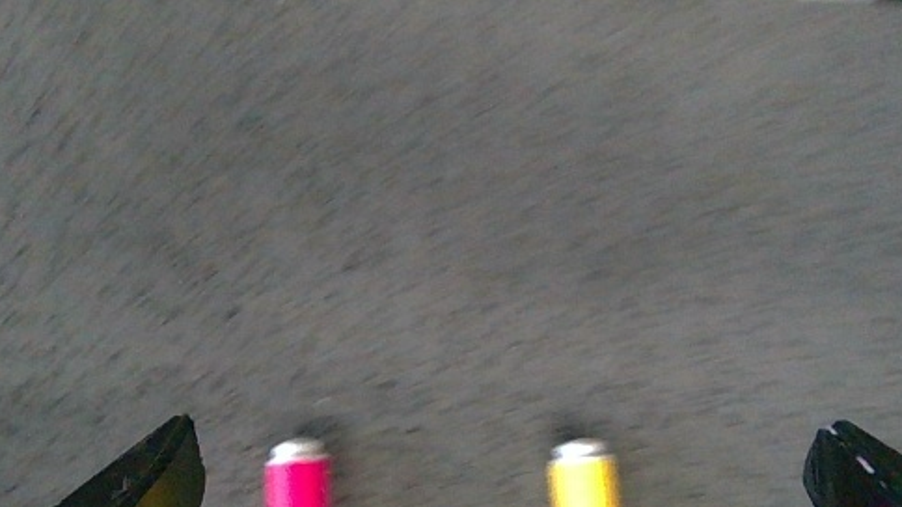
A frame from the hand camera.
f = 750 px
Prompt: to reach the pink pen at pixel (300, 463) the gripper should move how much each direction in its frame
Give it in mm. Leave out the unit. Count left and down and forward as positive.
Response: (41, 65, 63)

